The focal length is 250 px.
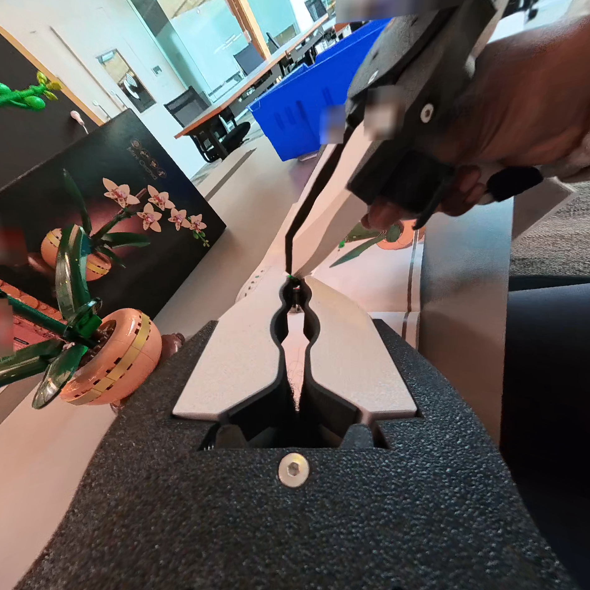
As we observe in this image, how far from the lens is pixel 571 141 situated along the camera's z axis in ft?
0.387

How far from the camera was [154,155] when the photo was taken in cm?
33.5

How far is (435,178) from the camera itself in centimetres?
12.2

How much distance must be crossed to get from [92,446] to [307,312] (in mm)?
273

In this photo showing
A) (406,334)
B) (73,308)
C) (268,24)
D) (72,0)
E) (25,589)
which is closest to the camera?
(25,589)

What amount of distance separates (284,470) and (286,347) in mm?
148

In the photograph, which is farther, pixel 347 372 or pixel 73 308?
pixel 73 308

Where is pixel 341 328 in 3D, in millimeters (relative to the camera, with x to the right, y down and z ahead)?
(17, 12, 91)

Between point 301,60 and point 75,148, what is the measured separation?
415.1 centimetres

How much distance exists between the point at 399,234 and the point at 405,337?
0.332ft

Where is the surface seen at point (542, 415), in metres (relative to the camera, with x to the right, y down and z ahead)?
(0.197, 0.097, 0.201)

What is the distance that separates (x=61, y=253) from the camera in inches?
8.13

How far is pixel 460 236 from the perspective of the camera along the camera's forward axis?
18.9 cm

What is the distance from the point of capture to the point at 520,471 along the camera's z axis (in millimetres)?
184

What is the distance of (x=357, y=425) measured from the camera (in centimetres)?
6.0

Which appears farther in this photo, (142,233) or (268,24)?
(268,24)

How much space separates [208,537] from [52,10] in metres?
5.959

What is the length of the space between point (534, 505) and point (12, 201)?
491 mm

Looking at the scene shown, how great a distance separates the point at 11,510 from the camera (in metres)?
0.234

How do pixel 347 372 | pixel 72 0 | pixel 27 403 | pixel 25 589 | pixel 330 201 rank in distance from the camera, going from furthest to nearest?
1. pixel 72 0
2. pixel 27 403
3. pixel 330 201
4. pixel 347 372
5. pixel 25 589

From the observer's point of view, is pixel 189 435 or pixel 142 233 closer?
pixel 189 435

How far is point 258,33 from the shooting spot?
143.46 inches

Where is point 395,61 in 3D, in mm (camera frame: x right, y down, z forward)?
(43, -99, 107)
